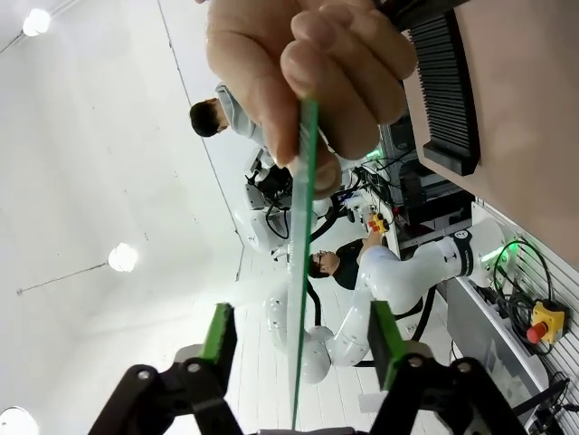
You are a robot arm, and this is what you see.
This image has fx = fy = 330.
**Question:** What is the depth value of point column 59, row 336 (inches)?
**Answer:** 151.3 inches

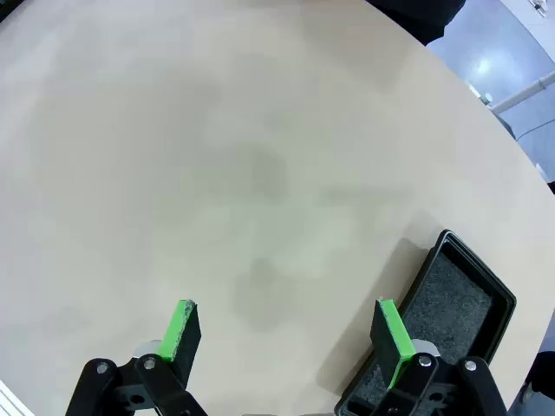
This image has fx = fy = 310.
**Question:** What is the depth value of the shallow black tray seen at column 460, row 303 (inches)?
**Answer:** 10.5 inches

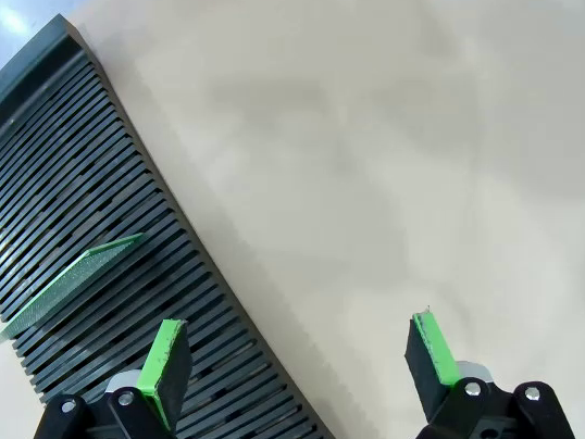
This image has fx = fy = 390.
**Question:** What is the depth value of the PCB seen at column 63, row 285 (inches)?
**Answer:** 8.3 inches

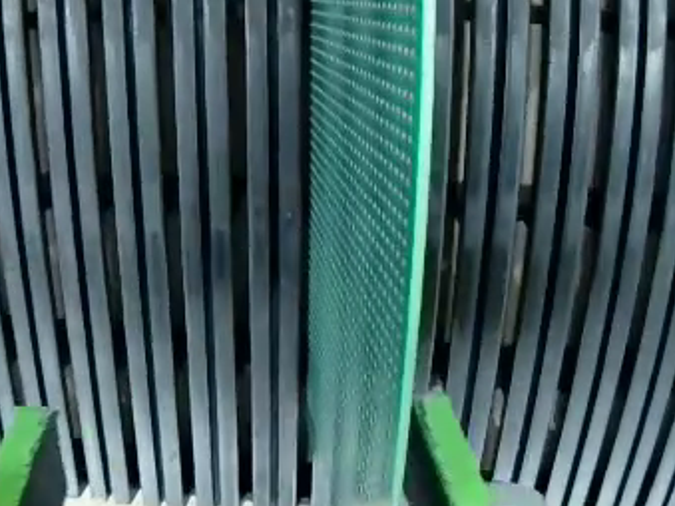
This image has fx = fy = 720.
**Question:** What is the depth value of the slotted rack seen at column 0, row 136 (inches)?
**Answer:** 6.0 inches

